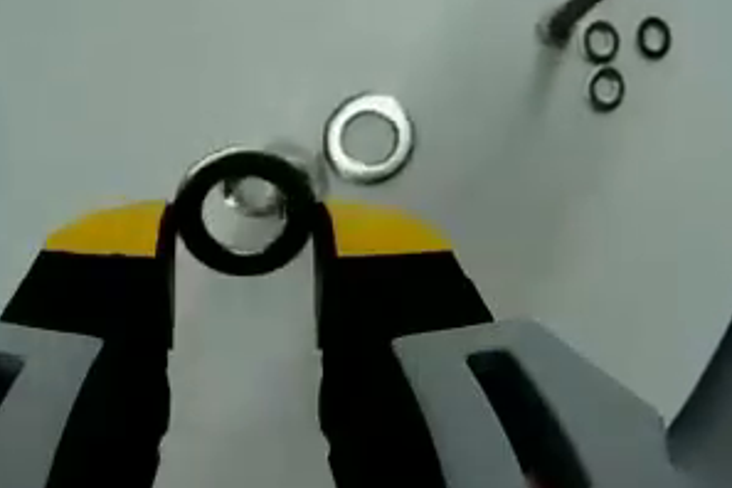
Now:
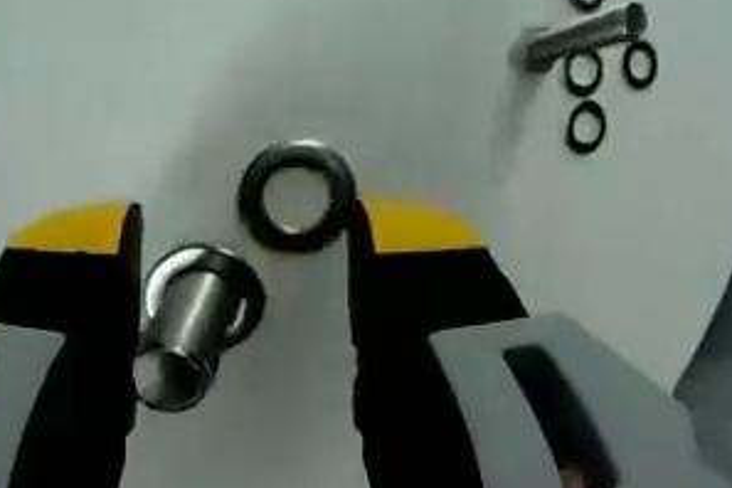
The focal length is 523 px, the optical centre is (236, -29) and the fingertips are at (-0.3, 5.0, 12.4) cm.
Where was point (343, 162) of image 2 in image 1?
[406, 114]
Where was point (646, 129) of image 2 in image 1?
[664, 97]
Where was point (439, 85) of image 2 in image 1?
[476, 59]
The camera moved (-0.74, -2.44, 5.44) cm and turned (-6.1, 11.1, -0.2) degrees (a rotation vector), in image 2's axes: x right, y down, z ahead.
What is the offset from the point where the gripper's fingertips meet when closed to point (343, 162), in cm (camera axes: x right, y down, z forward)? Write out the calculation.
Same point in image 1: (406, 114)
Lens distortion: small
Without the rotation = (406, 114) rotated by (6.1, -11.1, 0.2) degrees = (296, 51)
Disparity in y = 51 - 162 = -111 px
Pixels from centre = 51 - (-29) = 80 px
Depth = (focal length * move down - pixels from centre * move ahead) / disparity = (523 * (-2.44) - 80 * 5.44) / (-111) = (-1276.12 - 435.2) / (-111) = -1711.32 / (-111) = 15.4 cm
Right of the camera ≈ 3.4 cm
Down from the camera ≈ 6.0 cm
Offset = (right, down, depth) - fingertips = (3.4, 6.0, 15.4) - (-0.3, 5.0, 12.4) = (3.7, 1.0, 3.0) cm
If I closed now, would that point be between the fingertips? no
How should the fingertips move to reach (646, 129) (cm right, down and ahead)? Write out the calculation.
Same point in image 1: (664, 97)
Lens distortion: noticeable, but triangulation still works here
Without the rotation = (664, 97) rotated by (6.1, -11.1, 0.2) degrees = (510, 29)
Disparity in x = 510 - 646 = -136 px
Pixels from centre = 510 - 236 = 274 px
Depth = (focal length * move right - pixels from centre * move ahead) / disparity = (523 * (-0.74) - 274 * 5.44) / (-136) = (-387.02 - 1490.56) / (-136) = -1877.58 / (-136) = 13.8 cm
Right of the camera ≈ 14.7 cm
Down from the camera ≈ 5.7 cm
Offset = (right, down, depth) - fingertips = (14.7, 5.7, 13.8) - (-0.3, 5.0, 12.4) = (15.0, 0.7, 1.4) cm
If I closed now, would that point be between the fingertips? no
